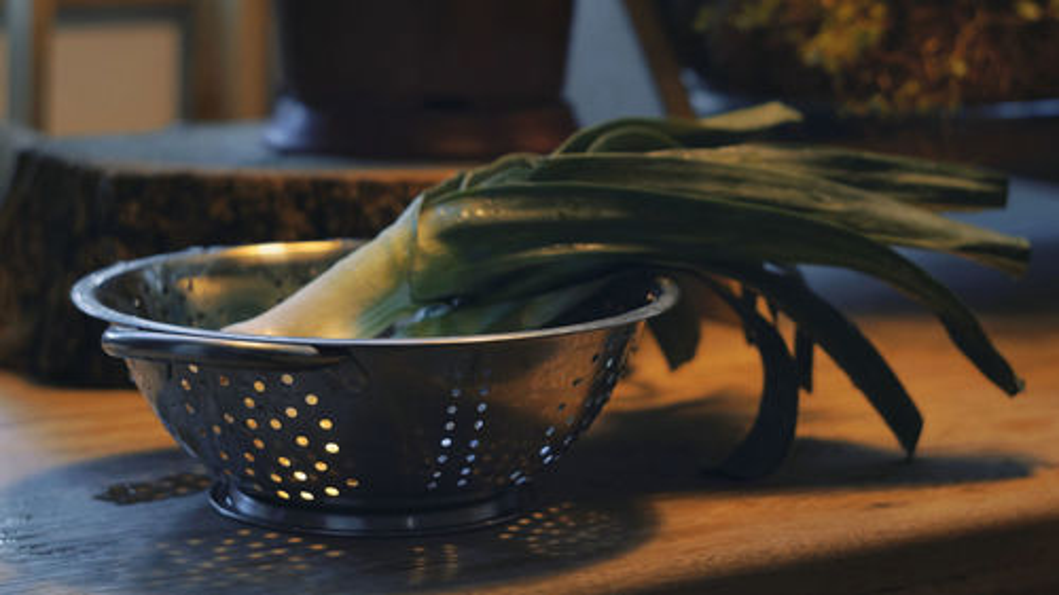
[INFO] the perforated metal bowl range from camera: 86.7 cm
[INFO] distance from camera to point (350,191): 118.5 cm
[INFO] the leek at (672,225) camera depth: 94.6 cm
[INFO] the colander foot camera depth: 92.4 cm
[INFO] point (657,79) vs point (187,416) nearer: Point (187,416)
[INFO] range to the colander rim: 87.1 cm
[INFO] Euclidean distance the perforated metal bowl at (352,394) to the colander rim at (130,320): 9.0 cm
